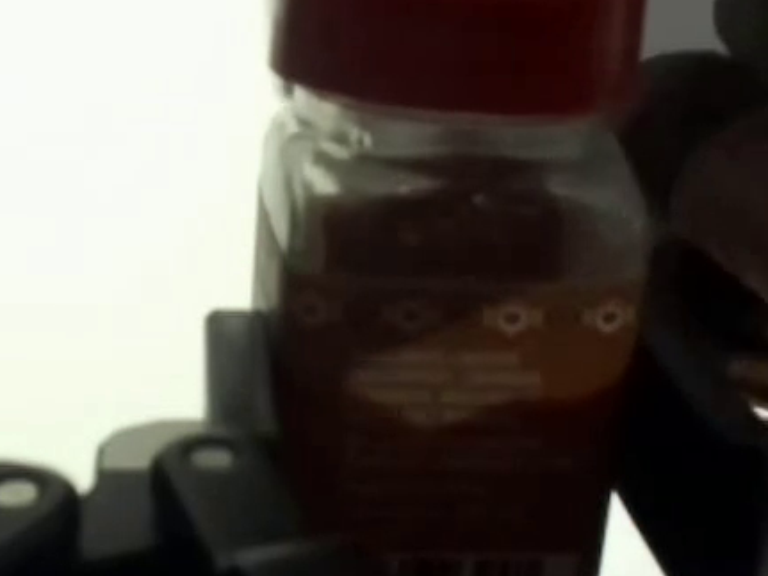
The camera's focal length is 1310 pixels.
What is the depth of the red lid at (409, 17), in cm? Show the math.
Real size: about 4.0 cm
Edge pixels: (278, 7), (640, 37)
Apparent size = sqrt((640 - 278)^2 + (37 - 7)^2) = 363 px
Depth = focal length * real size / apparent size = 1310 * 4.0 / 363 = 14.4 cm
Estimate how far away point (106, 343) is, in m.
0.30
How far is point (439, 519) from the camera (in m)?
0.15
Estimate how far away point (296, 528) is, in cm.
11.4
